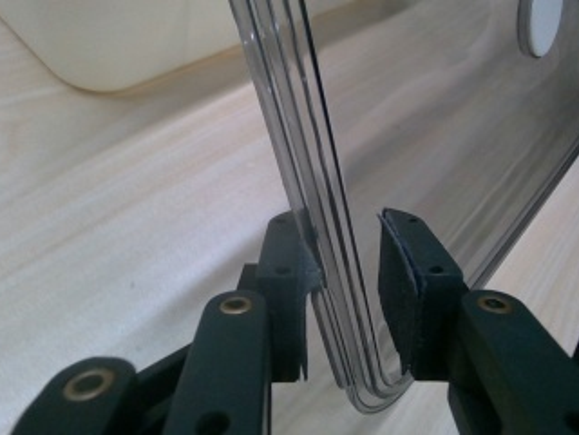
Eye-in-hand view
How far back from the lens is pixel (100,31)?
~0.165m
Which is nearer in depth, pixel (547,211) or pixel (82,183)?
pixel (82,183)
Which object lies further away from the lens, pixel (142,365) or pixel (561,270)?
pixel (561,270)
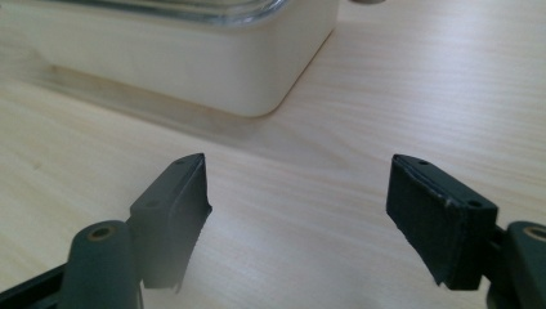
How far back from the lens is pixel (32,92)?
~0.274m
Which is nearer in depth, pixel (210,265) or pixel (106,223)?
pixel (106,223)
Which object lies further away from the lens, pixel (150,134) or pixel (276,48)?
pixel (150,134)
